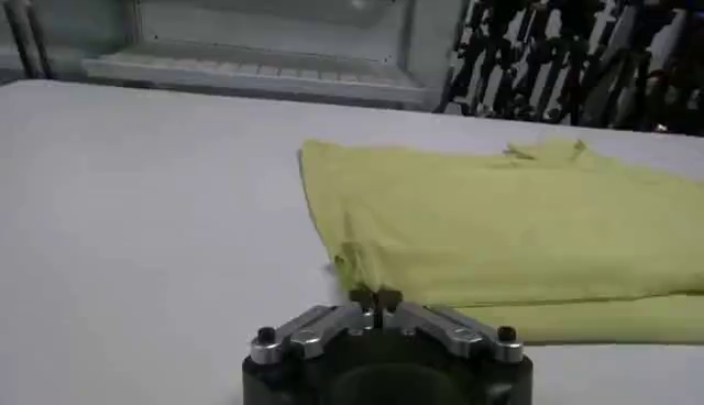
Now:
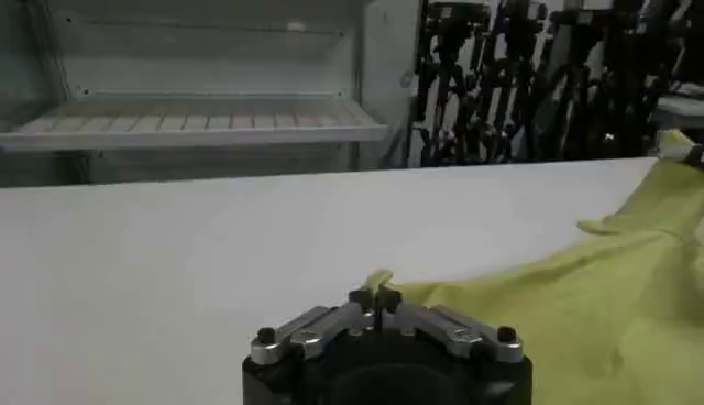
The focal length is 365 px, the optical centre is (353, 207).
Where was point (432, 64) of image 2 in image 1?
[481, 37]
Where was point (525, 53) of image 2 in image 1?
[581, 33]
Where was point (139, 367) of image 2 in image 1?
[181, 189]
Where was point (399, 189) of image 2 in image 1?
[421, 124]
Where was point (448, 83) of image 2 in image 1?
[494, 56]
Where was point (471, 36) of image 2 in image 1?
[523, 9]
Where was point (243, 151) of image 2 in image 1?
hidden
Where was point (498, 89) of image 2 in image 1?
[546, 66]
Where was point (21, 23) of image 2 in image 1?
out of view
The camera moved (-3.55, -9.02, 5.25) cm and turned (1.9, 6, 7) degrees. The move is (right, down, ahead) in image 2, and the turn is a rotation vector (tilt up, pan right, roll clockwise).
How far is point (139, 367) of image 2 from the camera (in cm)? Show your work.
In image 1: (181, 189)
Lens distortion: small
Without the rotation = (181, 189) rotated by (-1.9, -6, -7) degrees = (132, 225)
Shift in y = 225 - 367 = -142 px
Pixels from centre = 225 - 207 = 18 px
Depth = (focal length * move down - pixels from centre * move ahead) / shift = (365 * (-9.02) - 18 * 5.25) / (-142) = (-3292.3 - 94.5) / (-142) = -3386.8 / (-142) = 23.9 cm
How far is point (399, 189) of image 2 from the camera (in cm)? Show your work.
In image 1: (421, 124)
Lens distortion: small
Without the rotation = (421, 124) rotated by (-1.9, -6, -7) degrees = (372, 132)
Shift in y = 132 - 189 = -57 px
Pixels from centre = 132 - 207 = -75 px
Depth = (focal length * move down - pixels from centre * move ahead) / shift = (365 * (-9.02) - (-75) * 5.25) / (-57) = (-3292.3 - (-393.75)) / (-57) = -2898.55 / (-57) = 50.9 cm
